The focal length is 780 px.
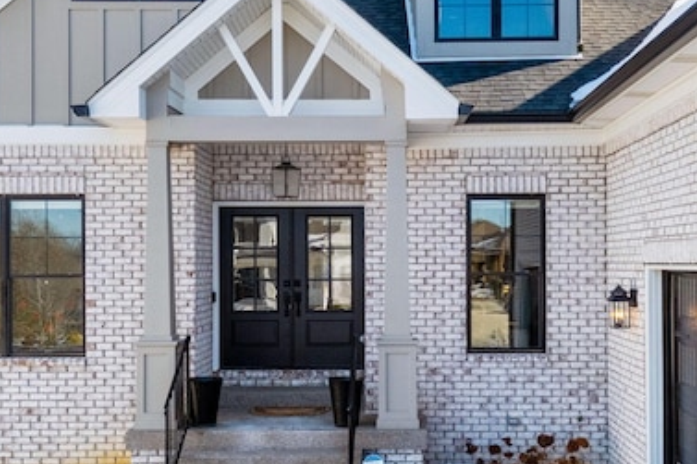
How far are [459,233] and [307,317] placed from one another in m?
2.17

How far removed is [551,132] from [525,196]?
2.31 feet

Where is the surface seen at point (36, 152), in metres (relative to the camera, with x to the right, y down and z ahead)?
(-3.16, -0.80, 7.75)

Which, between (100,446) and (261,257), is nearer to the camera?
(100,446)

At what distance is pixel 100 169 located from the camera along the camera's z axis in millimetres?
7807

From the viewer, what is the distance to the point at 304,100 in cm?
733

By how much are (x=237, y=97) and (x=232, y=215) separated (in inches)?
75.5

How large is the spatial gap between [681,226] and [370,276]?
313cm

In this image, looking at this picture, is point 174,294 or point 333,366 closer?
point 174,294

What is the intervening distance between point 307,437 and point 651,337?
3127 millimetres

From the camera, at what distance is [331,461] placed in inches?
275

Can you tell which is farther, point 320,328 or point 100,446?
point 320,328

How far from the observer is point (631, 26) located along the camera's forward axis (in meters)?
9.46

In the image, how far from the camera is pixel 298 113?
7.31m

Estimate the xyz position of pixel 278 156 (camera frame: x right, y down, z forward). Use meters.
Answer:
(-0.80, -0.86, 8.87)

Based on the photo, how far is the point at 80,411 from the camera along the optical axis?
7.77 meters

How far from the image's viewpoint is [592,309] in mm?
8163

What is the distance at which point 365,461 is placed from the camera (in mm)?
6621

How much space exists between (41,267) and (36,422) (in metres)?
1.56

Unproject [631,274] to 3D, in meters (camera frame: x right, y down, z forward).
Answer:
(2.62, 0.39, 7.46)

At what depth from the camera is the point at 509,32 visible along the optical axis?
908cm
